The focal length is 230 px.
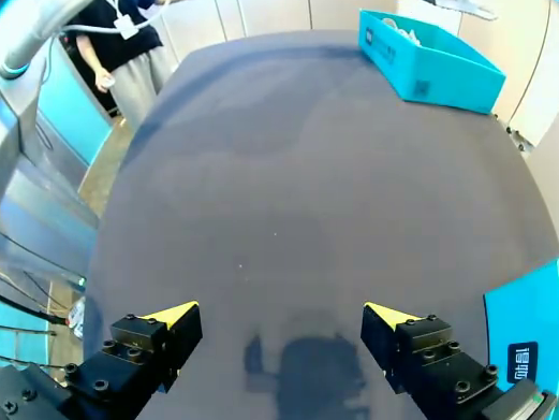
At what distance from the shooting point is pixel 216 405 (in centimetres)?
18.7

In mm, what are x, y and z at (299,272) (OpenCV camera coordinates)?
(24, 74, 260)

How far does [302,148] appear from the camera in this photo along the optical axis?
0.356 metres

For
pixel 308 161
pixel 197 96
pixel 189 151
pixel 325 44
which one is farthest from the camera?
pixel 325 44

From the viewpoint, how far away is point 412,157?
1.060 feet

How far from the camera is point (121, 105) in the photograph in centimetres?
87.4

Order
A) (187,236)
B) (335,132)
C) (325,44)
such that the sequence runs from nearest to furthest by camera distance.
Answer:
(187,236) → (335,132) → (325,44)

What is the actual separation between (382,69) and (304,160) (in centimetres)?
38.3

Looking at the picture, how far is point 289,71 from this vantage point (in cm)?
50.2

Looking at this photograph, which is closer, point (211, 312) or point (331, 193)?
point (211, 312)

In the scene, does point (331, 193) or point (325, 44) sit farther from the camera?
point (325, 44)

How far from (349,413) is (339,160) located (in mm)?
346

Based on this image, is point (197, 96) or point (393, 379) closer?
point (393, 379)

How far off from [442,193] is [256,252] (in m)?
0.292

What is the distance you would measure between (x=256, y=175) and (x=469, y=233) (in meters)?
0.339

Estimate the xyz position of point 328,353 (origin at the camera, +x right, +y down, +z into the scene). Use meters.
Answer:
(0.055, 0.158, 0.209)

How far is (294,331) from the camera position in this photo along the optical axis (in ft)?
0.744

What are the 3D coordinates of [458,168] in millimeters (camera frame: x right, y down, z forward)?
(316, -80, 303)

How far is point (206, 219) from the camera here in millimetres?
314

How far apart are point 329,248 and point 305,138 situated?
0.196 meters

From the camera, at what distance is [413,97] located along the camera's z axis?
1.270 feet

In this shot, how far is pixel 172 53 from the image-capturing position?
60.00 inches

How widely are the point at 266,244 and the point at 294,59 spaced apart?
21.30 inches
